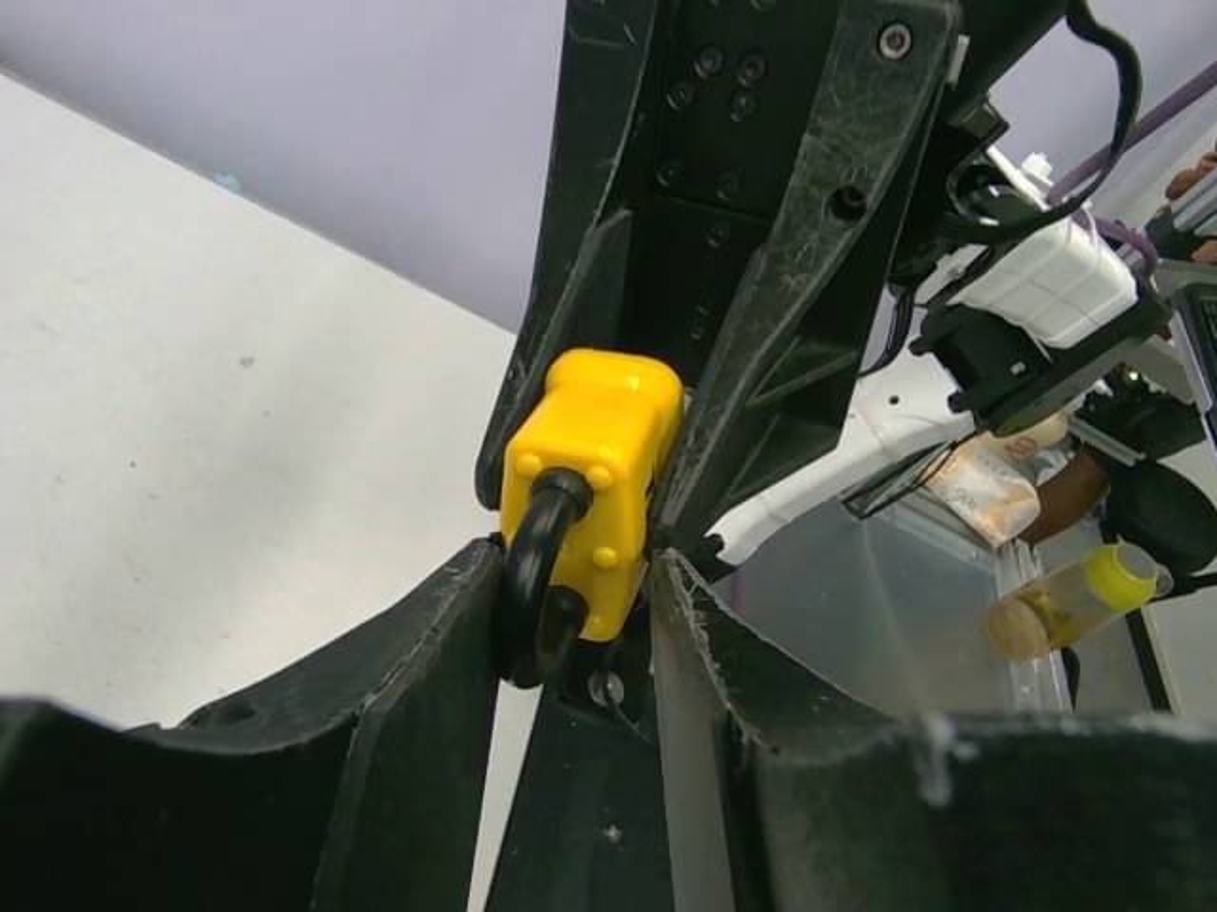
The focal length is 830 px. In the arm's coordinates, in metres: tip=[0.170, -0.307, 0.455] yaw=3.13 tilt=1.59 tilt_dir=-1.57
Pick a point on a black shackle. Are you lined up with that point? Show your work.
Black shackle: pixel (535, 589)
Where the gripper would land if it went straight down: (575, 559)
Gap right in the picture ≈ -0.011 m
Gap up in the picture ≈ -0.014 m
Picture right, in the arm's axes = (cos(yaw), sin(yaw)) = (cos(3.13), sin(3.13)) = (-1.000, 0.012)
Picture up, in the arm's axes = (-sin(yaw), cos(yaw)) = (-0.012, -1.000)
Move = gap right × picture right + gap up × picture up = -0.011 × (-1.000, 0.012) + (-0.014) × (-0.012, -1.000) = (0.011, 0.014) m
Target = tip + move = (0.170, -0.307) + (0.011, 0.014) = (0.181, -0.293) m
Distance to move = √(0.011² + 0.014²) = 0.018 m
Lined up (within 0.02 m)? 0.018 < 0.02, so yes
